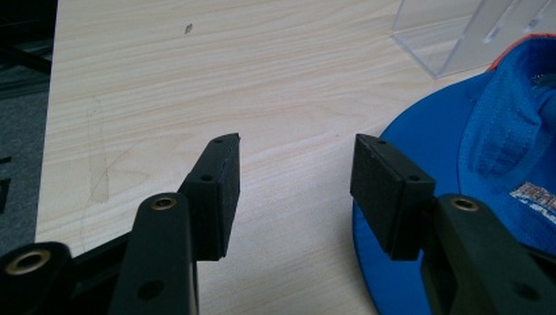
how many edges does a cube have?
12 edges
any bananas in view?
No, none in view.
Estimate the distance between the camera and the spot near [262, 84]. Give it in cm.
21.5 cm
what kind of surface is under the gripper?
It's a light wood-grain tabletop.
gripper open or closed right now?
The gripper is open, with a gap between its jaws.
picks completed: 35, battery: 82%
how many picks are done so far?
35 picks
